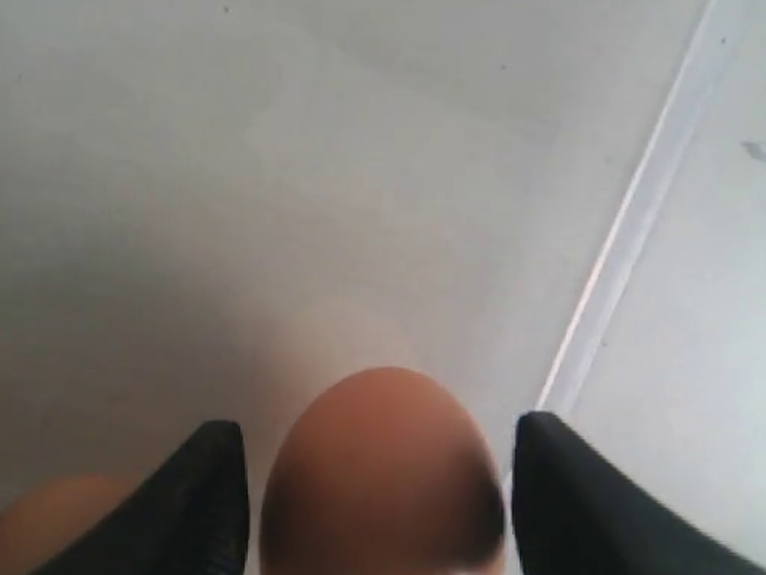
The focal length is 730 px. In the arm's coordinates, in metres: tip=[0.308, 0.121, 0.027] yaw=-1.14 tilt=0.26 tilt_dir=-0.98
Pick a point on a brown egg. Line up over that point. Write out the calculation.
Brown egg: pixel (381, 518)
Spot straight below the gripper: (377, 473)
Offset right in the picture: about -0.003 m
Offset up in the picture: about 0.001 m
Picture right, in the arm's axes = (cos(yaw), sin(yaw)) = (cos(-1.14), sin(-1.14)) = (0.418, -0.909)
Picture up, in the arm's axes = (-sin(yaw), cos(yaw)) = (0.909, 0.418)
Move = offset right * picture right + offset up * picture up = -0.003 * (0.418, -0.909) + 0.001 * (0.909, 0.418) = (0.000, 0.003) m
Target = tip + move = (0.308, 0.121) + (0.000, 0.003) = (0.308, 0.124) m
Length of the move = sqrt(0.000^2 + 0.003^2) = 0.003 m
Lined up before moving (within 0.02 m)? 0.003 < 0.02, so yes
